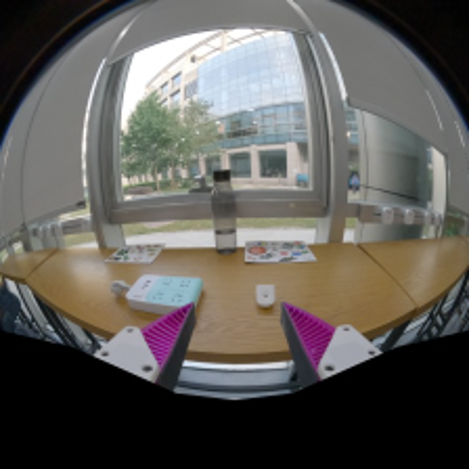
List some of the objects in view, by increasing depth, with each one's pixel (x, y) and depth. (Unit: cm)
- white blue power strip: [162, 294], 33.9 cm
- clear water bottle: [222, 195], 51.3 cm
- colorful sticker sheet: [254, 250], 57.7 cm
- colorful sticker sheet: [145, 254], 58.5 cm
- green tree: [197, 130], 61.7 cm
- green tree: [151, 135], 62.4 cm

